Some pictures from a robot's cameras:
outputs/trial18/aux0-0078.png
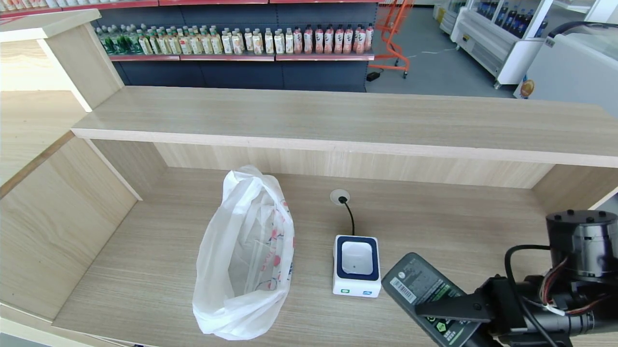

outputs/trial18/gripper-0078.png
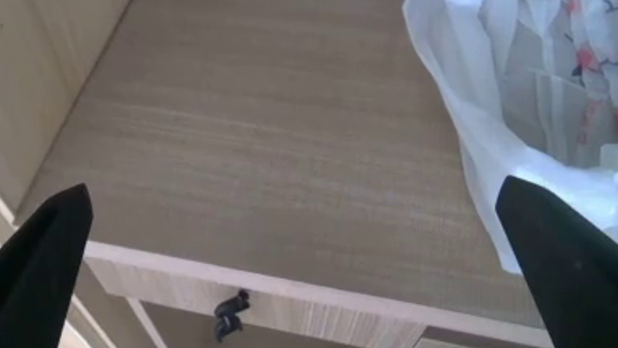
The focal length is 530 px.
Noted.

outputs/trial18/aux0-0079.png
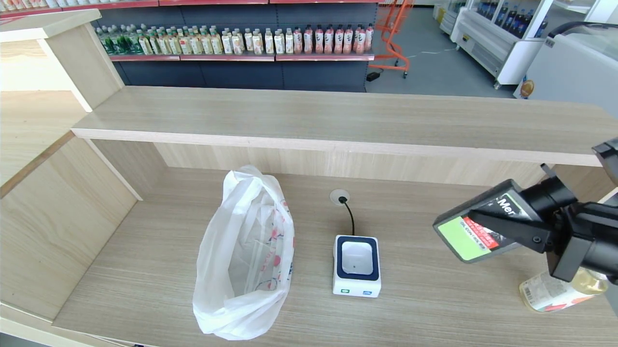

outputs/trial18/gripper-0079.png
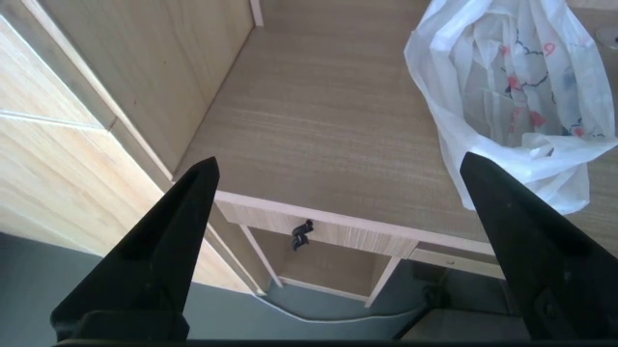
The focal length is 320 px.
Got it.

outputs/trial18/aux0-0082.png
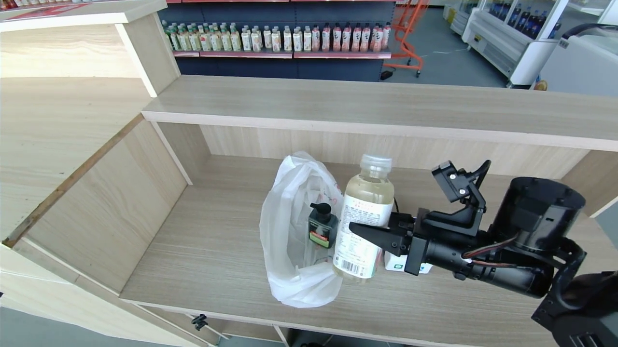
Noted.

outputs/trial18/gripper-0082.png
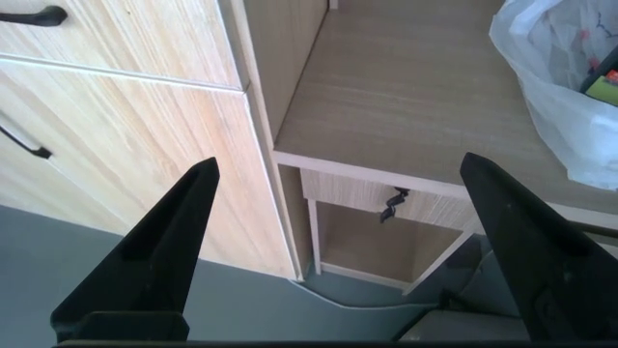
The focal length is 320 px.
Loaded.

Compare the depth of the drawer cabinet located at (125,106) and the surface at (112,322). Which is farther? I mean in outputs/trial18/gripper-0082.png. the drawer cabinet located at (125,106)
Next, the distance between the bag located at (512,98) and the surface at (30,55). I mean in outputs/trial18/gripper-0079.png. 0.503 metres
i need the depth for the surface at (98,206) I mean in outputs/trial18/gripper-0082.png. 0.750 metres
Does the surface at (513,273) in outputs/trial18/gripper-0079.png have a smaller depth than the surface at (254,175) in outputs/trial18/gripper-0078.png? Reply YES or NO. YES
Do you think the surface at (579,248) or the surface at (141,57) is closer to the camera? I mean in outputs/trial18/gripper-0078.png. the surface at (579,248)
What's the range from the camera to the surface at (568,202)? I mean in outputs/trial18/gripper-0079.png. 0.300 metres
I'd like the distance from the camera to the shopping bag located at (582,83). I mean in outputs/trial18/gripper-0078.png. 0.451 metres
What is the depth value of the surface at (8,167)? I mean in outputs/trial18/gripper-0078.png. 0.351 metres
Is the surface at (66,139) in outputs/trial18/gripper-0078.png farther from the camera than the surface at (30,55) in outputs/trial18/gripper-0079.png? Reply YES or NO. YES
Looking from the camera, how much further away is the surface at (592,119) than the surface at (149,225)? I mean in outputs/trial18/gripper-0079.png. 0.246 metres
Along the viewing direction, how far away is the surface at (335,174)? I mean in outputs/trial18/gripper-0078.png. 0.401 metres
